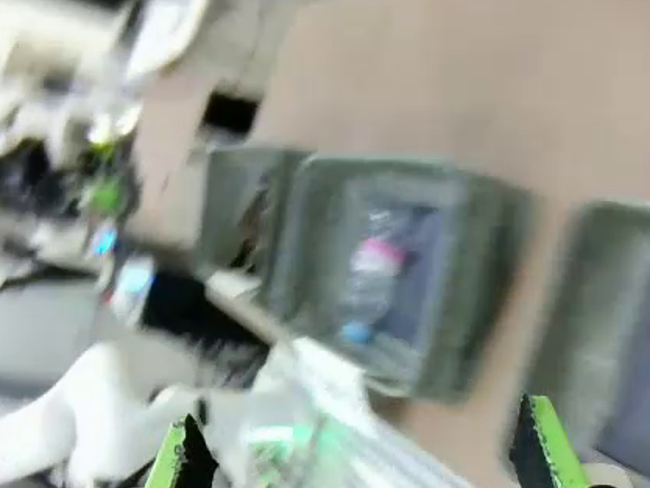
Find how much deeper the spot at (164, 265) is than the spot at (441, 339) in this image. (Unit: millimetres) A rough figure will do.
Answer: Looks like 1526 millimeters.
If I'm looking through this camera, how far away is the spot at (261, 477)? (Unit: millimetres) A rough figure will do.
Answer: About 1000 millimeters.
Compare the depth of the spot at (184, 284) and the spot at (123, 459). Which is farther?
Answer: The spot at (184, 284) sits farther back.
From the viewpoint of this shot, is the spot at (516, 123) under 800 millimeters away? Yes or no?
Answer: Yes.
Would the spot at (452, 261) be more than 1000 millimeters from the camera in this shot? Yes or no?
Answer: No.
